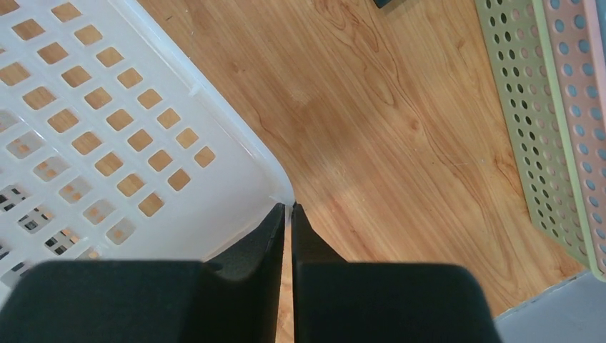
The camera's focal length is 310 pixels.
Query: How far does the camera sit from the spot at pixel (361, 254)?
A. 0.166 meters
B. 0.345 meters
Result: B
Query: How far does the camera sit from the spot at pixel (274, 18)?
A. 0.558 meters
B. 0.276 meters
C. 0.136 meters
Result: B
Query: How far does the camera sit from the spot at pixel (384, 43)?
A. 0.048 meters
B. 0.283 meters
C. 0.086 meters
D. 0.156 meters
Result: B
